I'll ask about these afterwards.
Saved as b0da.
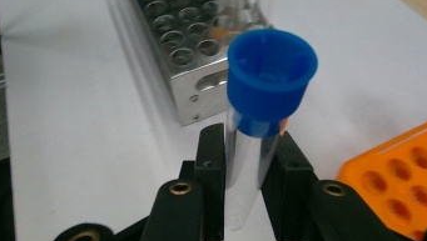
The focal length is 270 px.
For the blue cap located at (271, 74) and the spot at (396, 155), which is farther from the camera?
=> the spot at (396, 155)
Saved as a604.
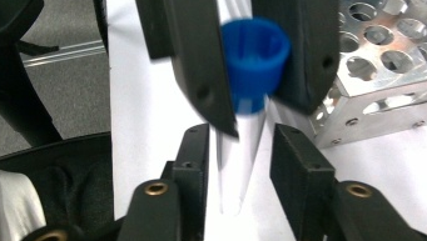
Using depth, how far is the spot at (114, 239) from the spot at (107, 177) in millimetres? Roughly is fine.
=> 289 mm
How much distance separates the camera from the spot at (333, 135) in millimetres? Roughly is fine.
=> 202 mm
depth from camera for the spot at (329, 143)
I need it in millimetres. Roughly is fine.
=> 213 mm
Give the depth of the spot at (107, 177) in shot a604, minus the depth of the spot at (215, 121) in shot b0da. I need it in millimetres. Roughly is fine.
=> 54 mm
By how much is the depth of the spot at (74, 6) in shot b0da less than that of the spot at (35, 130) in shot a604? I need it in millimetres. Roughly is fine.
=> 71 mm
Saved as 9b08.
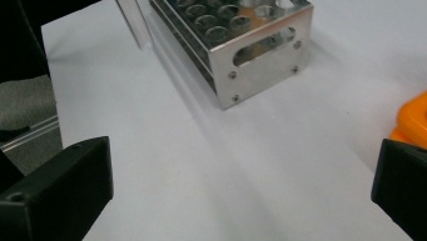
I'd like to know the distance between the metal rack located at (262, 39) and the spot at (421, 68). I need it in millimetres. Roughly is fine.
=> 164 mm
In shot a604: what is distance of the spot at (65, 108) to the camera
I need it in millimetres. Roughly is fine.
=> 1046 mm
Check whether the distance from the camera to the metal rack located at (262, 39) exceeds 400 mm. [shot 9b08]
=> nope
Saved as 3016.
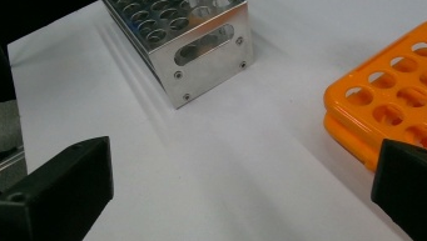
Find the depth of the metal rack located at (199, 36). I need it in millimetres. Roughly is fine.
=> 245 mm
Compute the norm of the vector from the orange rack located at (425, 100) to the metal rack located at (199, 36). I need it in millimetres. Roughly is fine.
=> 177 mm
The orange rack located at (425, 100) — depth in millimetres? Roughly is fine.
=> 176 mm
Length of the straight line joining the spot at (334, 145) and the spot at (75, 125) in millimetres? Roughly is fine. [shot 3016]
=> 271 mm
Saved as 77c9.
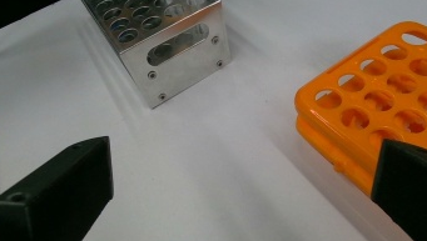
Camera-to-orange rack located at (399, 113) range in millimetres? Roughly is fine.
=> 173 mm
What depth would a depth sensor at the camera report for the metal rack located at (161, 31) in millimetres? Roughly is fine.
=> 232 mm
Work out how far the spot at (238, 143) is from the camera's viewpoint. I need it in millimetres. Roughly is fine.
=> 238 mm
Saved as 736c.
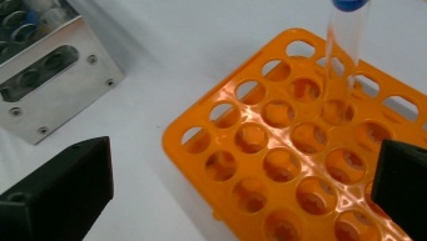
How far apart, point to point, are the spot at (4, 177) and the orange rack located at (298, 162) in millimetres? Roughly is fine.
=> 243 mm
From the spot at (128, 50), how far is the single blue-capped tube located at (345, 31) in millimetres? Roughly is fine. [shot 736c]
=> 223 mm
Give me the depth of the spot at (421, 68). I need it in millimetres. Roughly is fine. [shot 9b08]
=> 263 mm
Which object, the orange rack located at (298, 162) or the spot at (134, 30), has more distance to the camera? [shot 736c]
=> the spot at (134, 30)
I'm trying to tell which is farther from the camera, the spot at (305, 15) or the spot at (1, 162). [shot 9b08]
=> the spot at (1, 162)
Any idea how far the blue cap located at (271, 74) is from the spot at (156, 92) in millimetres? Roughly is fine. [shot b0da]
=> 253 mm
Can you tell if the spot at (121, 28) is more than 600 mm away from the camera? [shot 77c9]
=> nope
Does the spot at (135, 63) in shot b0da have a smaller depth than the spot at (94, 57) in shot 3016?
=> yep
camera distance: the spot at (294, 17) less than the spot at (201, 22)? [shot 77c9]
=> nope
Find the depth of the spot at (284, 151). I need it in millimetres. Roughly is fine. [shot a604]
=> 90 mm
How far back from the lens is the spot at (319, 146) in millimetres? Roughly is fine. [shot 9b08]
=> 232 mm
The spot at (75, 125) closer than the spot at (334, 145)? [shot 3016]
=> nope
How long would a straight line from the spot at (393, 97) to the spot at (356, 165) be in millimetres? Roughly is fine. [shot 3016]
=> 57 mm
